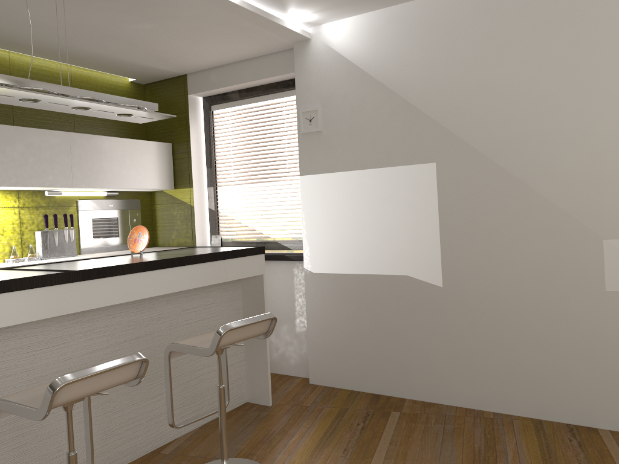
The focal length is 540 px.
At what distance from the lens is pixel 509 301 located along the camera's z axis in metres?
3.40

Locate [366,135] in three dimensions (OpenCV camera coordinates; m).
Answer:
(0.41, -0.69, 3.86)

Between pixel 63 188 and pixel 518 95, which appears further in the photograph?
pixel 63 188

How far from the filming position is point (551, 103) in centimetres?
321

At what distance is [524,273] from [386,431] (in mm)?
1294

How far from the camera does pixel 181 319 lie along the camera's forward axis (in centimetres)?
337

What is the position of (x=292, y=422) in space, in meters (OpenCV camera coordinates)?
(-0.11, 1.24, 3.48)

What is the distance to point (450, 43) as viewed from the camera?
350cm

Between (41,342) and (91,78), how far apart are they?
9.48 feet

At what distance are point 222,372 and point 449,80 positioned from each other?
91.6 inches

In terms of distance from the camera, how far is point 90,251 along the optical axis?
4642 mm

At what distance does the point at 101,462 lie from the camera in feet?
9.38

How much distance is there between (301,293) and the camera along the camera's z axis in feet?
14.3

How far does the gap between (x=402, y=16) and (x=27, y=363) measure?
3.09m

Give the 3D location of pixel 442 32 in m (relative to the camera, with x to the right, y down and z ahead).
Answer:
(0.88, -1.31, 3.53)

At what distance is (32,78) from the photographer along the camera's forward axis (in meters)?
4.25

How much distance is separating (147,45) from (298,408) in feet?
9.46

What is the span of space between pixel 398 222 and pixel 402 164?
1.34ft

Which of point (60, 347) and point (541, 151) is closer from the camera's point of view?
point (60, 347)

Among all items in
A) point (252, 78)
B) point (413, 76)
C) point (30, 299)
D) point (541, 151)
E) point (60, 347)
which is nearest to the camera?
point (30, 299)

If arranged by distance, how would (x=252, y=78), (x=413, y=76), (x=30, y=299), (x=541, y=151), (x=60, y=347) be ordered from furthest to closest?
(x=252, y=78) → (x=413, y=76) → (x=541, y=151) → (x=60, y=347) → (x=30, y=299)

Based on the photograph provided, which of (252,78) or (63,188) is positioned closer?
(63,188)

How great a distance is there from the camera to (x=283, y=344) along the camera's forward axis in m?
4.50
